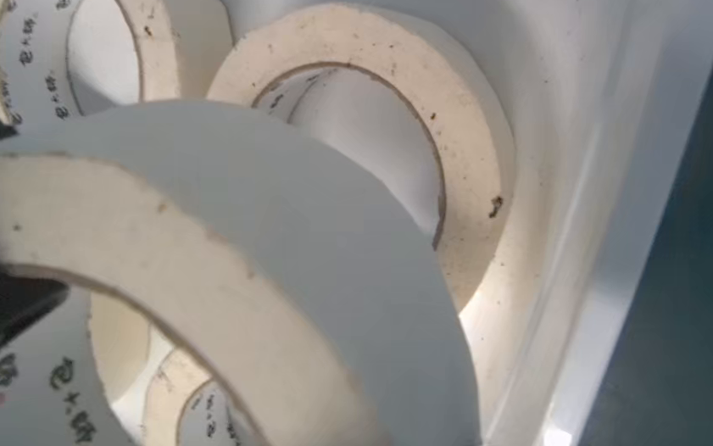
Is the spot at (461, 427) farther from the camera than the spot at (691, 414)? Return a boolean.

false

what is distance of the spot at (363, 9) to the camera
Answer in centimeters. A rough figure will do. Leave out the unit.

17

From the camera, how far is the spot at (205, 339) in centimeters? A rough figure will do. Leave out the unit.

8

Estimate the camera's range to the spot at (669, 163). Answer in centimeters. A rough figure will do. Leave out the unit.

12

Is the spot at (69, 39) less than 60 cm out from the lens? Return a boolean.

true

